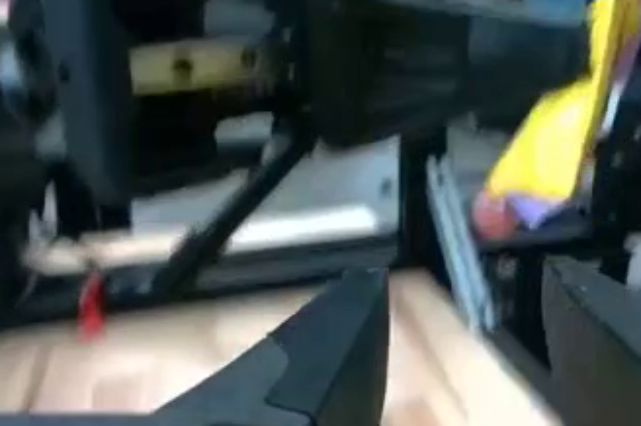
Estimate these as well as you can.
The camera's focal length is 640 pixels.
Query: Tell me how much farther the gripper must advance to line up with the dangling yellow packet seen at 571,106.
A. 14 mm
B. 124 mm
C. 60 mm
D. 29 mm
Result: C.
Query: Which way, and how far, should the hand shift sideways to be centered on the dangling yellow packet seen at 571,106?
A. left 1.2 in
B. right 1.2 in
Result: B.
